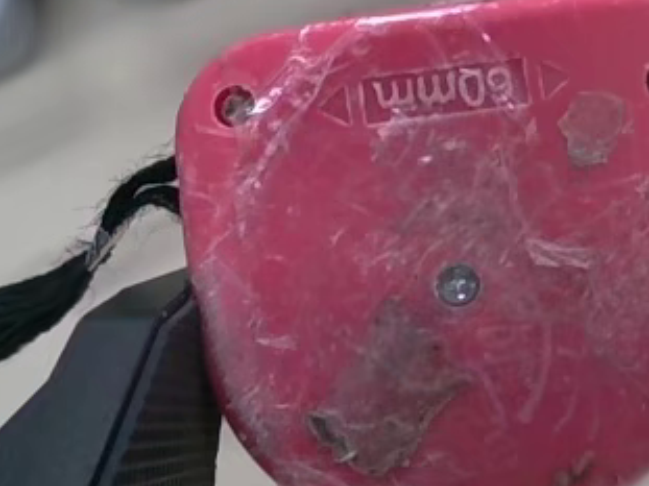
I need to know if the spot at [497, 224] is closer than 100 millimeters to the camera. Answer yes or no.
Yes.

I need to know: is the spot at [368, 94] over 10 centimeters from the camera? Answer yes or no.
No.

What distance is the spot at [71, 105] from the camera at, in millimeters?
Approx. 162 millimeters.

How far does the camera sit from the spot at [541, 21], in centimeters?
Approx. 8.4 centimeters.

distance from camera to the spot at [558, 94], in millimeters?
Approx. 84 millimeters.

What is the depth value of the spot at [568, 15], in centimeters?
Approx. 8.3 centimeters.

